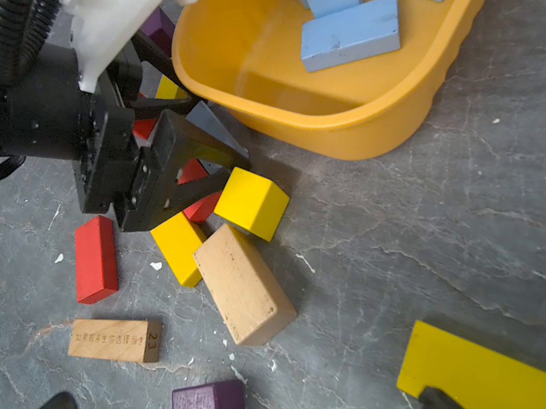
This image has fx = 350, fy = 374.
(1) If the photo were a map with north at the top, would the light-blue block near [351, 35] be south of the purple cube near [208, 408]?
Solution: No.
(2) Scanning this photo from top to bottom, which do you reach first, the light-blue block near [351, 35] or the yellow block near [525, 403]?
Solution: The light-blue block.
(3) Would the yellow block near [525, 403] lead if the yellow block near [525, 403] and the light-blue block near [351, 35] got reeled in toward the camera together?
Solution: Yes.
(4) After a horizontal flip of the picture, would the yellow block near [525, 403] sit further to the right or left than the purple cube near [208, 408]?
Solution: Left.
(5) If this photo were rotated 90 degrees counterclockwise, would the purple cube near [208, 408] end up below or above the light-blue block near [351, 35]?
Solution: Below.
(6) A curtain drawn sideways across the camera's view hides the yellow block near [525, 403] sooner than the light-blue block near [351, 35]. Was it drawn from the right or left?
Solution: Right.
